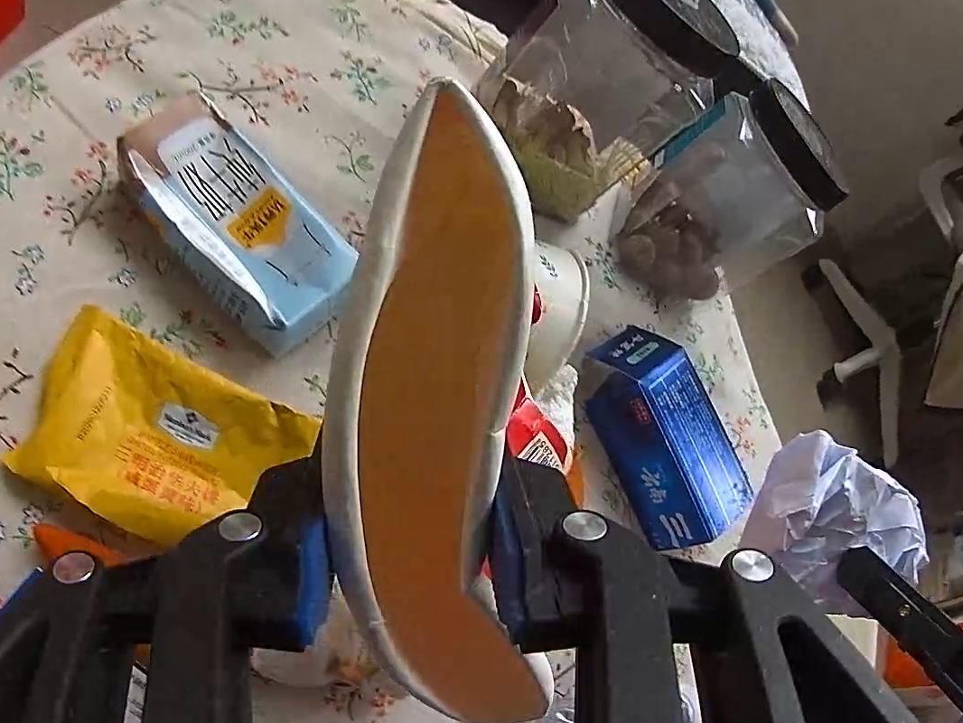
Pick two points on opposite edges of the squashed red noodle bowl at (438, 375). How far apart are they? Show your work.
Real size: about 3.0 cm
Edges: (325, 406), (513, 400)
Size in pixels = sqrt((513 - 325)^2 + (406 - 400)^2) = 188 px
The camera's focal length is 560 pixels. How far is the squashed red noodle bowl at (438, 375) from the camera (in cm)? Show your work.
Depth = focal length * real size / size in pixels = 560 * 3.0 / 188 = 8.9 cm
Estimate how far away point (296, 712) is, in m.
0.168
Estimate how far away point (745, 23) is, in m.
0.479
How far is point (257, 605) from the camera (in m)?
0.065
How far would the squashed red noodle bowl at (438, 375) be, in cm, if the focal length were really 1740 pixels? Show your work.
Depth = focal length * real size / size in pixels = 1740 * 3.0 / 188 = 27.8 cm
